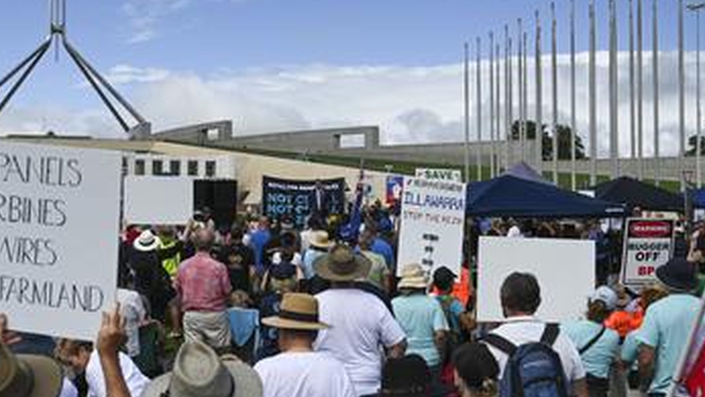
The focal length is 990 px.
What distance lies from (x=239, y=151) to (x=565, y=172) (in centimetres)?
2590

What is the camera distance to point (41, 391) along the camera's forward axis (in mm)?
3189

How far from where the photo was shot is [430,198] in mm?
10893

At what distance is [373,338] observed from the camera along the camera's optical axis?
250 inches

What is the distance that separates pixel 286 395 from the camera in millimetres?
4729

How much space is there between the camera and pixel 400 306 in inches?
308

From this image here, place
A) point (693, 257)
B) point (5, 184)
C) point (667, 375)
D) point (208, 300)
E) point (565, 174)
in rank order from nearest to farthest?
point (5, 184) < point (667, 375) < point (208, 300) < point (693, 257) < point (565, 174)

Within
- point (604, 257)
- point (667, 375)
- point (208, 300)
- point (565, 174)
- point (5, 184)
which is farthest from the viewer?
point (565, 174)

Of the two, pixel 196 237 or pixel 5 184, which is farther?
pixel 196 237

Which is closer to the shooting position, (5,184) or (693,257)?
(5,184)

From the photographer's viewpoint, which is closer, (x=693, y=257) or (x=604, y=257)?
(x=693, y=257)

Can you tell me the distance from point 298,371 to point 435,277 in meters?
4.59

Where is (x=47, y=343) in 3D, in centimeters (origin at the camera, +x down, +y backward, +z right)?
(107, -725, -224)

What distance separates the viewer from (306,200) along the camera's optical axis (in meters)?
22.5

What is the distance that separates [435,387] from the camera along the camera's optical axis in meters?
3.77

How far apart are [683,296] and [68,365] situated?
3929 mm

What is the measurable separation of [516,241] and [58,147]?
4945 millimetres

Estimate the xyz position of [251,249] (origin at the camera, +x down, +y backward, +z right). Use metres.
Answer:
(0.82, -16.05, -1.63)

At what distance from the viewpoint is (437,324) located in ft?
25.5

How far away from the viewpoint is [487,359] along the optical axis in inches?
181

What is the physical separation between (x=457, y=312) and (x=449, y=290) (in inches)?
24.1

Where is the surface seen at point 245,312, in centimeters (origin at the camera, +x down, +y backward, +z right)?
(122, -1065, -115)

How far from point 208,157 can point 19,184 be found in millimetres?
59204
